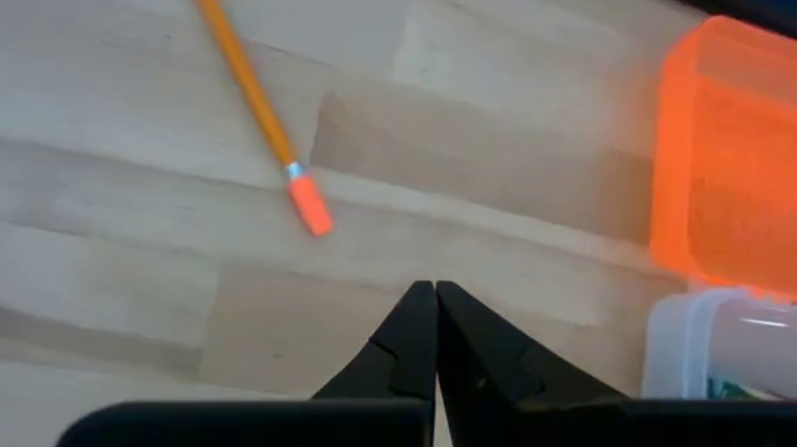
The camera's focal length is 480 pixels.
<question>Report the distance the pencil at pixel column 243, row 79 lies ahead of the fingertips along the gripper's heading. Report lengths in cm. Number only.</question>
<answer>10.9</answer>
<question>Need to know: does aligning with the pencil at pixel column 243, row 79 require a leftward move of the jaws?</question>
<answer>yes</answer>
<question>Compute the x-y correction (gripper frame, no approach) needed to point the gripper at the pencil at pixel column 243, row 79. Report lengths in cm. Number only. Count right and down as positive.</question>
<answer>-7.0, -4.5</answer>
